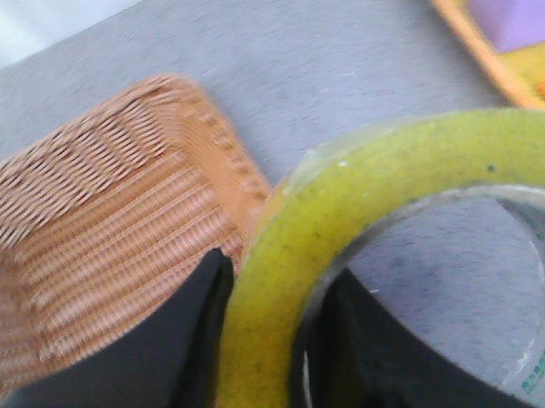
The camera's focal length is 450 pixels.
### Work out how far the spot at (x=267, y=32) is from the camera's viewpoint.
The z-distance from the camera to the spot at (x=267, y=32) is 44.2 centimetres.

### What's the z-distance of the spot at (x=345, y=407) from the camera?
The scene depth at the spot at (x=345, y=407) is 7.7 centimetres.

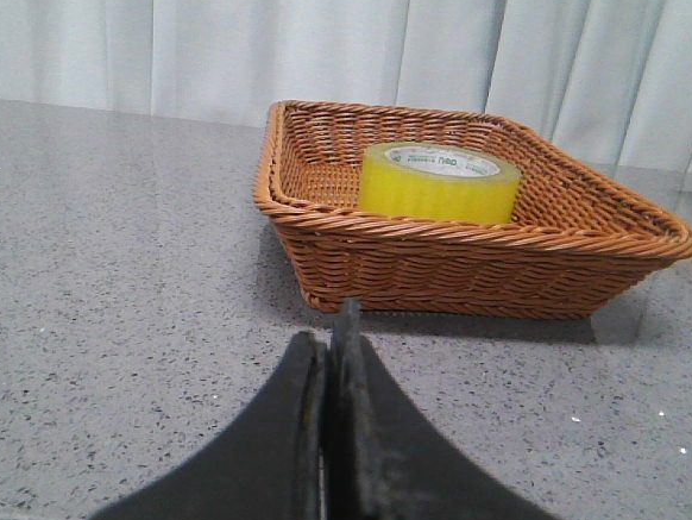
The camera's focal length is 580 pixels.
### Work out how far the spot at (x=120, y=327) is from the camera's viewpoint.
The z-distance from the camera to the spot at (x=120, y=327) is 29.2 centimetres.

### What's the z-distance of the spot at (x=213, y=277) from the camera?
The scene depth at the spot at (x=213, y=277) is 35.3 centimetres.

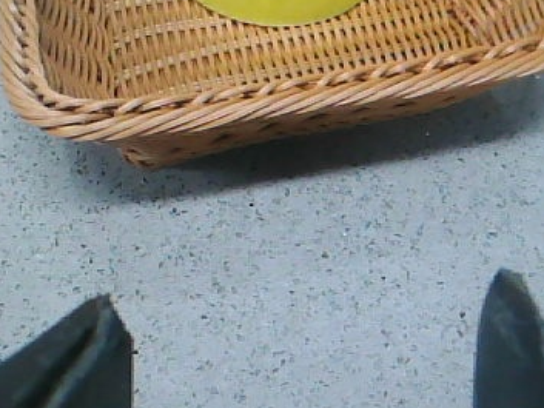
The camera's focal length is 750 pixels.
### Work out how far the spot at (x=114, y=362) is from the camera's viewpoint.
The z-distance from the camera to the spot at (x=114, y=362) is 10.1 centimetres.

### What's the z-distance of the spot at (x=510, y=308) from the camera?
The scene depth at the spot at (x=510, y=308) is 10.6 centimetres.

